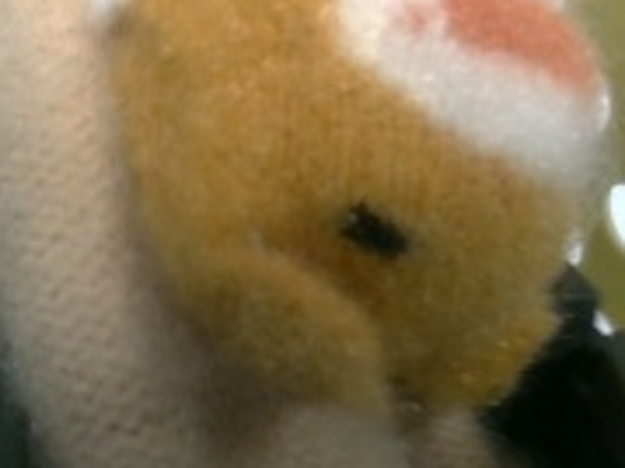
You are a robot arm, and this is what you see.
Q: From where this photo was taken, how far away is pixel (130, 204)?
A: 6.6 centimetres
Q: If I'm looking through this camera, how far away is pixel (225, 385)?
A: 6.5 centimetres
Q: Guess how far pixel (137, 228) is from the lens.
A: 6.6 centimetres
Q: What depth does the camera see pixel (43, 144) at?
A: 6.6 centimetres
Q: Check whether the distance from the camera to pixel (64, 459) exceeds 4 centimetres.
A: Yes
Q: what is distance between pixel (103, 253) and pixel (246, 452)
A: 2.1 centimetres
